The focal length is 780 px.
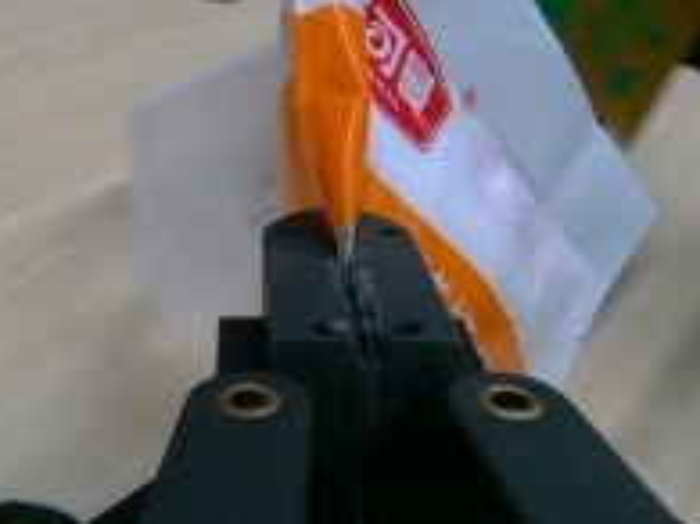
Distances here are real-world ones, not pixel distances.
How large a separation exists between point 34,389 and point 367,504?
0.778ft

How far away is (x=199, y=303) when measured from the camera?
0.954 feet

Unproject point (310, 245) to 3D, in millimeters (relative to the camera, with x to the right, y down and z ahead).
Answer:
(-5, -2, 100)

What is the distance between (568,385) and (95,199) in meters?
0.235

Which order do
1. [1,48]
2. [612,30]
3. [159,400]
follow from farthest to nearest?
[1,48] > [612,30] > [159,400]

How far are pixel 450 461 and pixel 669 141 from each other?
0.521 metres

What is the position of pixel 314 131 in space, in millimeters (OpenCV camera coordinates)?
(-5, -17, 103)

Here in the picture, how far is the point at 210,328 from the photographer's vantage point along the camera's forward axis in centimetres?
29.8

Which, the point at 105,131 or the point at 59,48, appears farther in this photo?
the point at 59,48

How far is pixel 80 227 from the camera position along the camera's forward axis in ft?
1.144

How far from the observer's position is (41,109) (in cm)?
40.3

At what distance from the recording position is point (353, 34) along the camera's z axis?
103mm

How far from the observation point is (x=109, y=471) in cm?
27.2

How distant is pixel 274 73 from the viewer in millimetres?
338

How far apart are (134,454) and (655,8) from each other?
0.264 metres

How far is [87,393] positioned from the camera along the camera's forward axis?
29.2 cm

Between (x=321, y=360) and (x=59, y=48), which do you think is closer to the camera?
(x=321, y=360)

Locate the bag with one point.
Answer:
[436,134]
